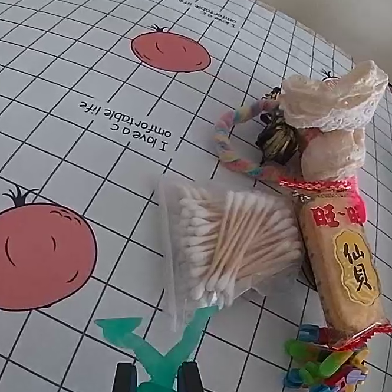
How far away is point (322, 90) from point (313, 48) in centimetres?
26.6

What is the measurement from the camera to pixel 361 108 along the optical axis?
190 mm

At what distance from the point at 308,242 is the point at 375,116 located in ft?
0.909

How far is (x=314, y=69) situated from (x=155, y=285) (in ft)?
1.049

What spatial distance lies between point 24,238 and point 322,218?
16.0 cm

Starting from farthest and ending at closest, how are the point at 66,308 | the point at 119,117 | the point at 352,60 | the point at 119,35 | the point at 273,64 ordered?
the point at 352,60 → the point at 273,64 → the point at 119,35 → the point at 119,117 → the point at 66,308

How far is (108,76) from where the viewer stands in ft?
0.863

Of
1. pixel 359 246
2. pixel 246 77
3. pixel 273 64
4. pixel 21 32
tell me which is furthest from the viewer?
pixel 273 64

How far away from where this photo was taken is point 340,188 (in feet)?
0.709

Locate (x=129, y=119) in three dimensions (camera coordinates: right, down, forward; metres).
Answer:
(-0.045, -0.054, 0.245)

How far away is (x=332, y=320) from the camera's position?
0.558 ft

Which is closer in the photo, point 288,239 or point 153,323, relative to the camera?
point 153,323

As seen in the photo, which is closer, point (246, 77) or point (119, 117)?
point (119, 117)

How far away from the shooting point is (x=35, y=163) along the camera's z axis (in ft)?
0.667

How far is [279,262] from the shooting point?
193 mm

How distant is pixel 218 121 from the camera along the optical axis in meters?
0.255

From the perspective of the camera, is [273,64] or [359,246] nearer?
[359,246]

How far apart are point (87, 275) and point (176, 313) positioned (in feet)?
0.170

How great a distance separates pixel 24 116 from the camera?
21.9 centimetres

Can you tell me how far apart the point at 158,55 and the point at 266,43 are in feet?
0.470

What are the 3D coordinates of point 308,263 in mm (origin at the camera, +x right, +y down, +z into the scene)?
(66, 37, 203)

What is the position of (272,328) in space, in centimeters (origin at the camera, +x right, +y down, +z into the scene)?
(4.6, 7.6, 20.1)

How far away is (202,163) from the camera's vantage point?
246 millimetres
